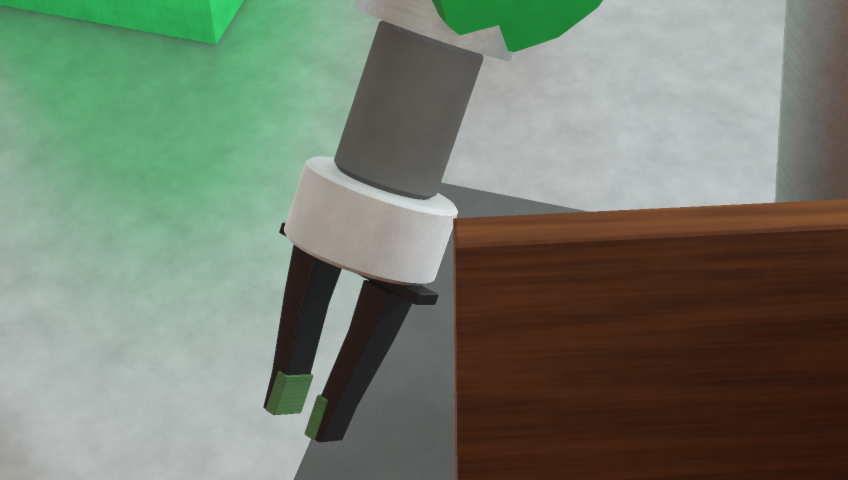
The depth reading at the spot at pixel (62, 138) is 258.0 centimeters.
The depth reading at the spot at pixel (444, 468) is 101.1 centimeters.
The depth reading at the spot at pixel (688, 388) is 56.5 centimeters.
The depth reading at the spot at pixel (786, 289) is 52.7 centimeters.
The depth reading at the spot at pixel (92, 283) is 234.6 centimeters.
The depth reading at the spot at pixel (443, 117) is 70.3 centimeters.
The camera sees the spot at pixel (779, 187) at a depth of 83.8 centimeters.
